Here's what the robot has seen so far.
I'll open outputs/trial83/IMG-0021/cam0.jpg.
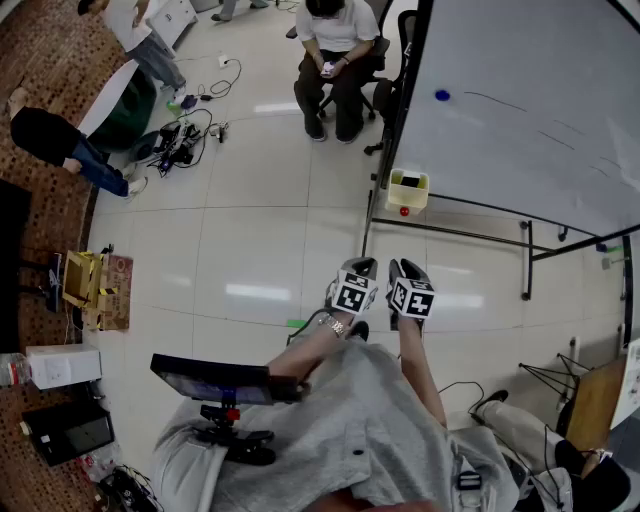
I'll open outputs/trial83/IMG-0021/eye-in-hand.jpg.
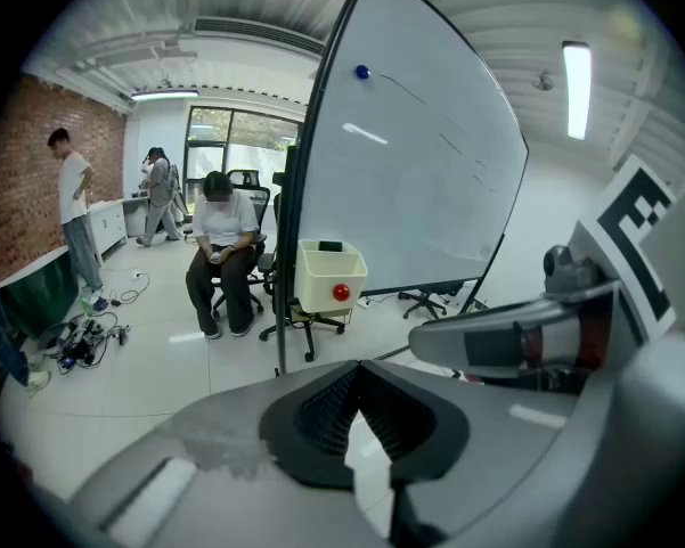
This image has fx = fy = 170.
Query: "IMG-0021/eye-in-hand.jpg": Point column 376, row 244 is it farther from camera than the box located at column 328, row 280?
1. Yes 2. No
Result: 1
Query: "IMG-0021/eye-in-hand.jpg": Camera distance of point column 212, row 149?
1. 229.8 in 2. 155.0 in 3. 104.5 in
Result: 3
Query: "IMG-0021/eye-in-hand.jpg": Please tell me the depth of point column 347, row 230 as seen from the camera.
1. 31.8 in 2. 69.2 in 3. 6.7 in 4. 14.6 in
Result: 4
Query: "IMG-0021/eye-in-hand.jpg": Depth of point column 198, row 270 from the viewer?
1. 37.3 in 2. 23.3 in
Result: 1
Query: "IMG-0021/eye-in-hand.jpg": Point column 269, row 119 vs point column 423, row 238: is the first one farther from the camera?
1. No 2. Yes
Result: 2
